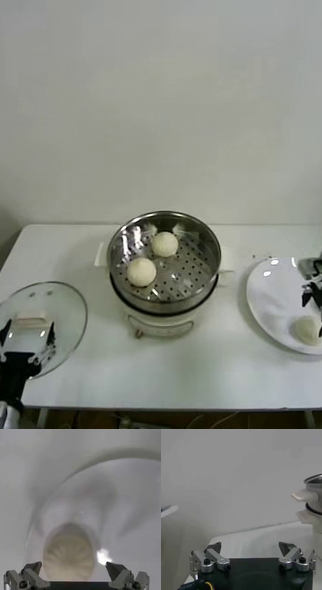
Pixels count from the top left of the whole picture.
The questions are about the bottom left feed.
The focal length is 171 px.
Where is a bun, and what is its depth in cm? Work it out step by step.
Pixel: (68, 551)
Endpoints: (43, 557), (92, 557)
Size in the image = 92 - 43 = 49 px
True size ≈ 7.8 cm
Depth = focal length · true size / size in the image = 171 · 7.8 / 49 = 27.2 cm
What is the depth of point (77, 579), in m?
0.268
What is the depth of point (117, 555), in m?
0.270
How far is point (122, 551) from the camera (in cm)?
26.9
